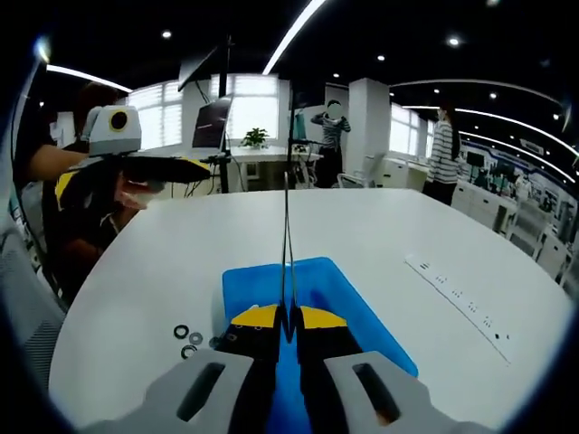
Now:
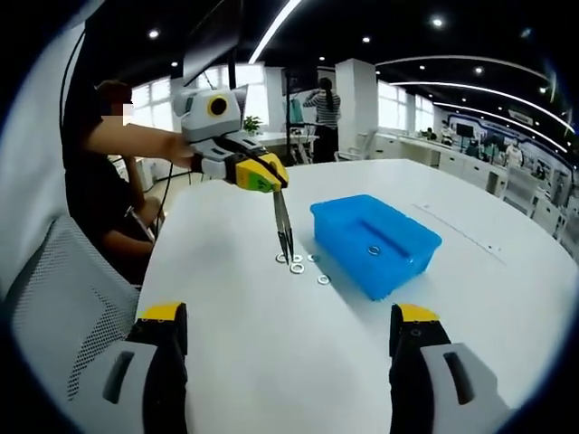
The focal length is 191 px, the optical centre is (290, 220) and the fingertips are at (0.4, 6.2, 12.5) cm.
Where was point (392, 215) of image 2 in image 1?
[351, 296]
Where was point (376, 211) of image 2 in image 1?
[334, 284]
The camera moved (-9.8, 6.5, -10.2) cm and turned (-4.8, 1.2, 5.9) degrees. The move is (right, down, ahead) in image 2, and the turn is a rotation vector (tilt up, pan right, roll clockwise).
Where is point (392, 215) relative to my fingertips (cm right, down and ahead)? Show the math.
In image 1: (351, 296)
Lens distortion: too large to triangulate
Depth by eye: about 27.4 cm
Right of the camera: about 16.1 cm
Down from the camera: about -0.8 cm
Offset = (right, down, depth) - fingertips = (16.1, -0.8, 27.4) - (0.4, 6.2, 12.5) = (15.7, -7.0, 14.9) cm
Between the fingers? no
